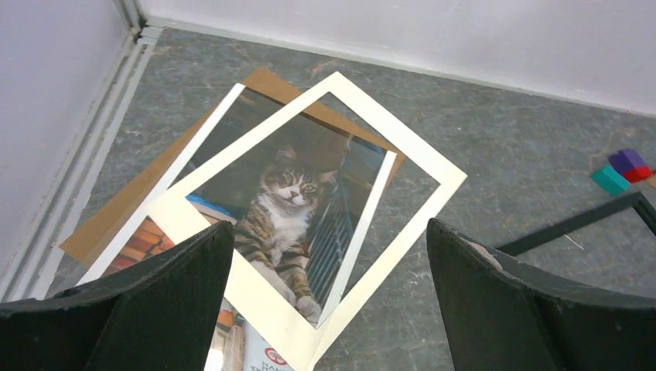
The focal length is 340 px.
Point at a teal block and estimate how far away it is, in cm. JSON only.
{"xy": [606, 177], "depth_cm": 60.0}
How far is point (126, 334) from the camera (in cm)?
7.1
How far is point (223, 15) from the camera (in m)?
0.613
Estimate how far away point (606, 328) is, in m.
0.052
